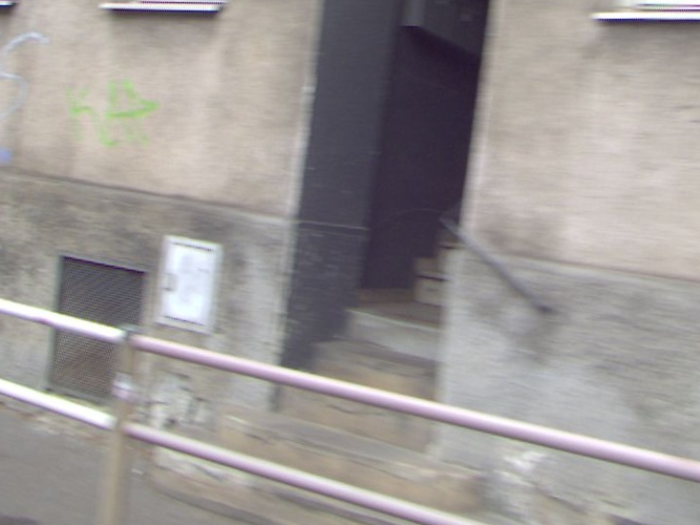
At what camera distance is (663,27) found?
4102 mm

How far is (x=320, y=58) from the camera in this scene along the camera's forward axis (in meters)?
5.17

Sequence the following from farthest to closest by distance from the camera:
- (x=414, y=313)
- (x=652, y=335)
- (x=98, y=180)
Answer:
(x=414, y=313) > (x=98, y=180) > (x=652, y=335)

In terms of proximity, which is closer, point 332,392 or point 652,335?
point 652,335

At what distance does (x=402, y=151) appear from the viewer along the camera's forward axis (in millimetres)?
6234

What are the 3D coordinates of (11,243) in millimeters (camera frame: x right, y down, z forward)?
(-1981, -110, 6192)

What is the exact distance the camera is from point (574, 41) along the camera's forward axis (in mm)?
4332

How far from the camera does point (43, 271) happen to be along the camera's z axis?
604 centimetres

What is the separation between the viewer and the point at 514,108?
14.6 ft

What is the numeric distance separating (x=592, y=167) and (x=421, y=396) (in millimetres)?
1445

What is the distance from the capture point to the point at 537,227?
4.40 meters

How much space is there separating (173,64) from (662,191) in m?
2.80

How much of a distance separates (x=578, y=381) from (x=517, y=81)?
50.0 inches

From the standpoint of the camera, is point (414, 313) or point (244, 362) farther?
point (414, 313)

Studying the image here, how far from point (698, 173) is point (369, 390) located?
1.99m

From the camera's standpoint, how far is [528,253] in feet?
14.5

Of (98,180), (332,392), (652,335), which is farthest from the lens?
(98,180)

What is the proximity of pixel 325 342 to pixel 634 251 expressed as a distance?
1.90m

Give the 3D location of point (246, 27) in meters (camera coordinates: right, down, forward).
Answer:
(-0.53, -1.16, 5.35)

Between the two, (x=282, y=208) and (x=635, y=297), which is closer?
(x=635, y=297)

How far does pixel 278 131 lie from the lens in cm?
523

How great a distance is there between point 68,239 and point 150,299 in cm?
70

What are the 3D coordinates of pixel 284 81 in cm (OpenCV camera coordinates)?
(-32, -88, 521)
